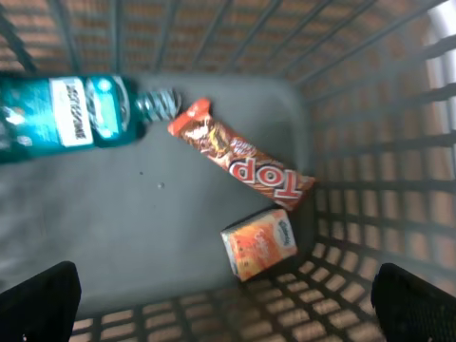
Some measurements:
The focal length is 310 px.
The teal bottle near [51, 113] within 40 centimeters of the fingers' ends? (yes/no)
yes

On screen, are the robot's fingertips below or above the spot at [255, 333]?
above

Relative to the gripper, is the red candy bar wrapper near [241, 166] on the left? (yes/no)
no

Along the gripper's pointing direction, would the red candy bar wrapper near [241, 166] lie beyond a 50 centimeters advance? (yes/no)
no

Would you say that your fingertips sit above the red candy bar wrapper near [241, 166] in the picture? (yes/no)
no

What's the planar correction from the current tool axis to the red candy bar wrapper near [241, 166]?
right 1.9 centimeters, down 7.0 centimeters

